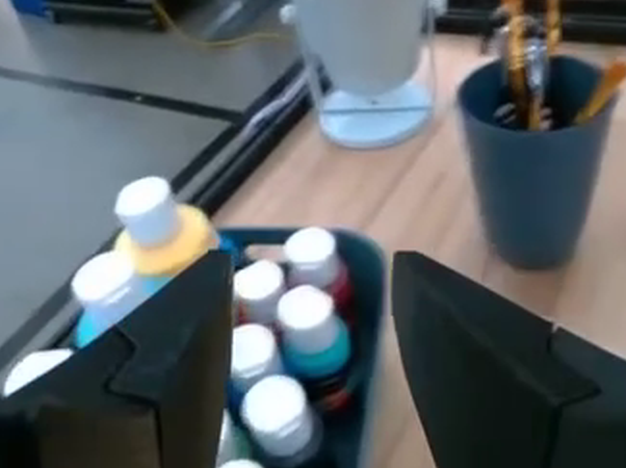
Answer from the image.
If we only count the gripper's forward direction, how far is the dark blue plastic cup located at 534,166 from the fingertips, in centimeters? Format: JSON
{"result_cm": 23.0}

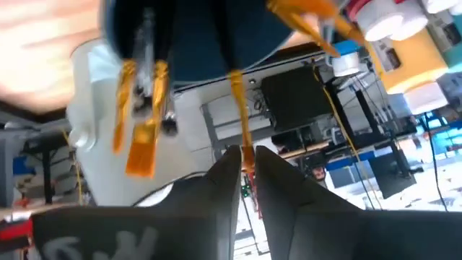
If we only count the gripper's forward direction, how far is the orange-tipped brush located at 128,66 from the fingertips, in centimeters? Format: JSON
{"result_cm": 0.9}

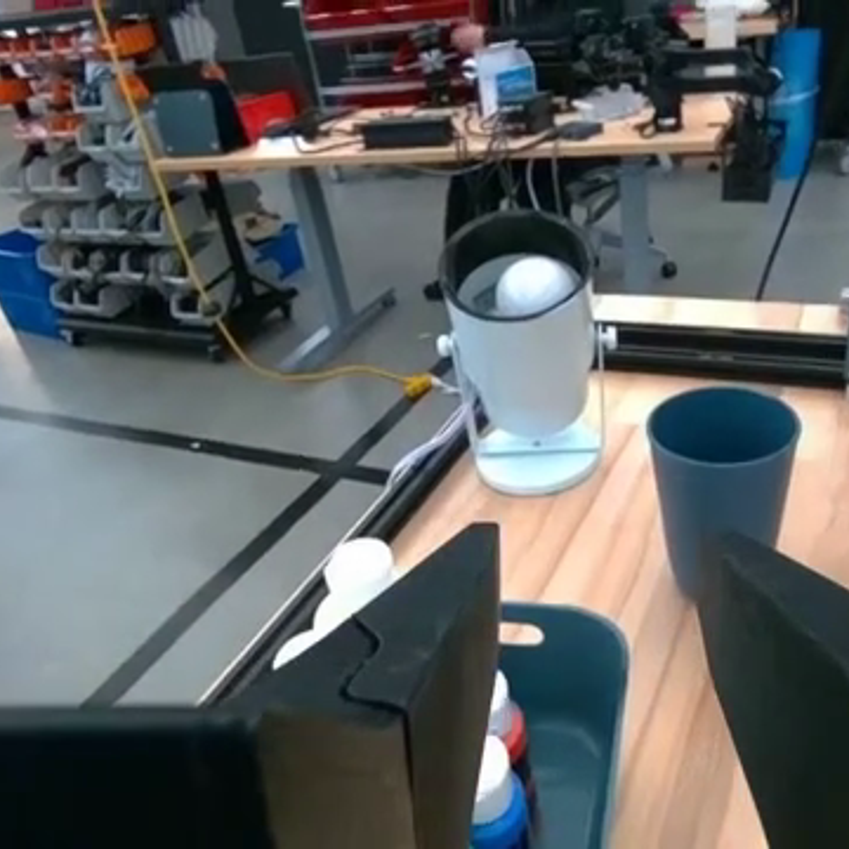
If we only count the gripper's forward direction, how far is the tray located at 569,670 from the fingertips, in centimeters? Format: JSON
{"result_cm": 23.0}

